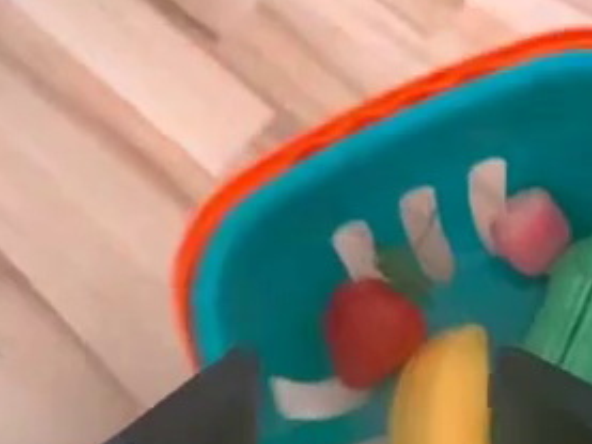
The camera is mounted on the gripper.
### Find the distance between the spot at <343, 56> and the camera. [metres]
0.324 m

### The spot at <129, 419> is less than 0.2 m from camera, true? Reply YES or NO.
NO

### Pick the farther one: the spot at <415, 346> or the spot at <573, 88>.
the spot at <415, 346>

